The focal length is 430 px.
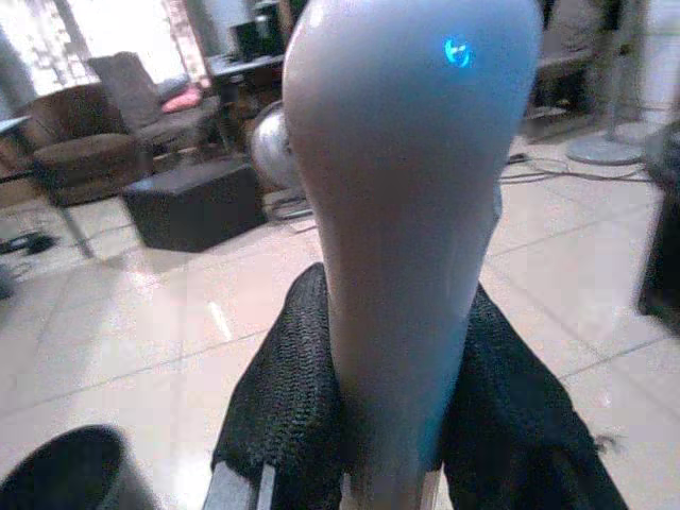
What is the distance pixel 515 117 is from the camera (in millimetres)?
69

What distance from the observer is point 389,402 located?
62mm

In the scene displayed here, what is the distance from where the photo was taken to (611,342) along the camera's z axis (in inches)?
41.39

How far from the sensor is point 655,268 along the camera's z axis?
1.029 meters

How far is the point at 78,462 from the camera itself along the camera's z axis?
834 mm

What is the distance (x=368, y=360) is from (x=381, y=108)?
35 millimetres

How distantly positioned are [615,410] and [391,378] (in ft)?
3.483

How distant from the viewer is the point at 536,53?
0.070 m

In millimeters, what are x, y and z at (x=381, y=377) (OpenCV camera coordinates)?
(5, 17, 59)

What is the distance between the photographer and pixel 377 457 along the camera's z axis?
0.226 feet

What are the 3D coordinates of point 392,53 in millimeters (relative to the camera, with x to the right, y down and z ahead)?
(7, -27, 58)

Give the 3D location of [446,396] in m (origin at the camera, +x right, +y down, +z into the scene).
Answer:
(0.015, 0.020, 0.062)

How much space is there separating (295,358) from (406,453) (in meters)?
0.024

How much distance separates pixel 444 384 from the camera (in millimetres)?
60

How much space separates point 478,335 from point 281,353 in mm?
30

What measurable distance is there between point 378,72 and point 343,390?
0.148 feet

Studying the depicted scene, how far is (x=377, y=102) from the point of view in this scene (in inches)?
2.41
